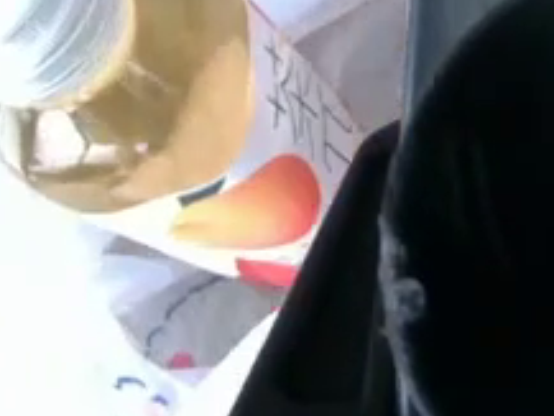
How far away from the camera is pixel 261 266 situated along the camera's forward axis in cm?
25.8

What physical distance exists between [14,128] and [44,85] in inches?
0.88

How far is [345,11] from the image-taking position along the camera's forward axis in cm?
32.2

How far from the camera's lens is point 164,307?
1.049 feet

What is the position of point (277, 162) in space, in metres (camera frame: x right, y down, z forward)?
(0.001, -0.012, 0.218)

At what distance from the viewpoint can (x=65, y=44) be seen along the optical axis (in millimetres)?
179

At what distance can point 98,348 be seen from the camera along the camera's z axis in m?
0.266

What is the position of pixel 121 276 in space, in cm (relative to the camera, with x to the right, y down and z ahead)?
(-5.2, 2.4, 31.3)

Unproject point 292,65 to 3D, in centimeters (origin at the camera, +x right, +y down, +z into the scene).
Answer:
(0.5, -3.7, 21.9)

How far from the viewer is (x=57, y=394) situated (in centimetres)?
25.8

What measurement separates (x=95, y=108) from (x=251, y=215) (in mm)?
53

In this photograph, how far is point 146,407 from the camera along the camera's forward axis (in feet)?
0.837

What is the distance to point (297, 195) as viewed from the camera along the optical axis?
23.1 cm

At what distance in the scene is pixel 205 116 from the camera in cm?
19.8
